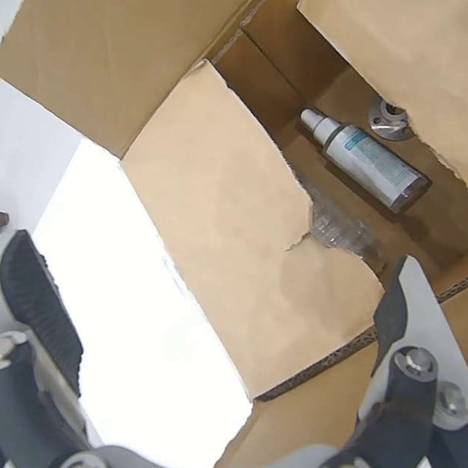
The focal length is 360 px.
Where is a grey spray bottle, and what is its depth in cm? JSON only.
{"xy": [364, 161], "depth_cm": 33.2}
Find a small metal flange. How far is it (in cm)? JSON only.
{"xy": [390, 118], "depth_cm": 34.1}
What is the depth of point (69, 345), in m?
0.111
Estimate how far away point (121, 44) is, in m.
0.291
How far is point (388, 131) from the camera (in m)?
0.350
